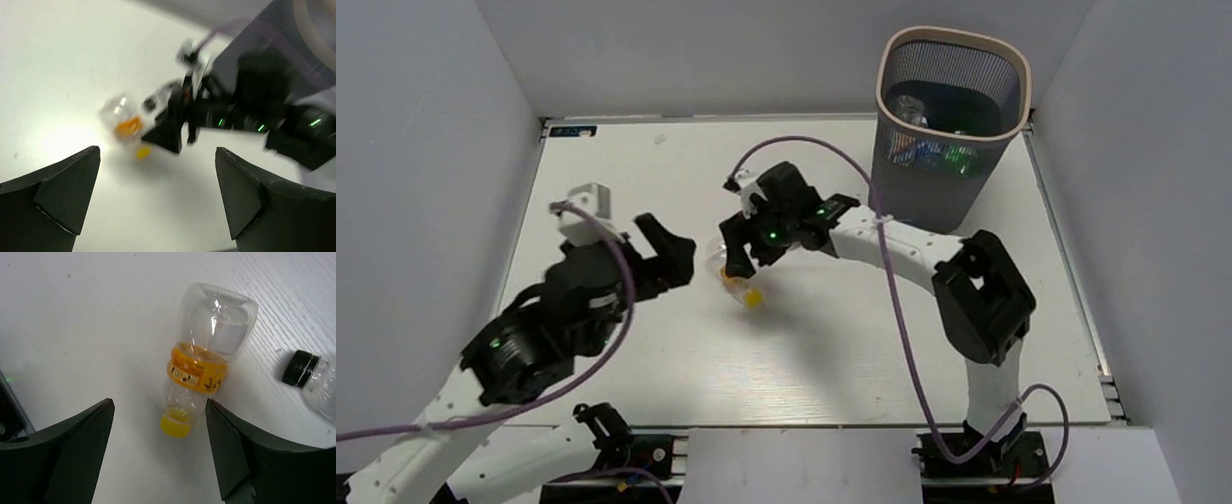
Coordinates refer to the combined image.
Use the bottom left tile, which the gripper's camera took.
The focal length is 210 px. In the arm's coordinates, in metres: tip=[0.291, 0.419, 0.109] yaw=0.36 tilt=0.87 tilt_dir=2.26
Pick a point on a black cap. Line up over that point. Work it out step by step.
Black cap: at (308, 370)
Where the gripper would land: (180, 394)
Error right in the image ≈ 0.108 m
Error up in the image ≈ 0.025 m
Image right, in the arm's axes = (cos(yaw), sin(yaw)) = (cos(0.36), sin(0.36)) = (0.936, 0.352)
Image up, in the arm's axes = (-sin(yaw), cos(yaw)) = (-0.352, 0.936)
Move = error right × image right + error up × image up = 0.108 × (0.936, 0.352) + 0.025 × (-0.352, 0.936) = (0.092, 0.061) m
Target = tip + move = (0.291, 0.419) + (0.092, 0.061) = (0.383, 0.480) m
Distance to move = √(0.092² + 0.061²) = 0.110 m
Lined up already (within 0.02 m)? 0.110 ≥ 0.02, so no
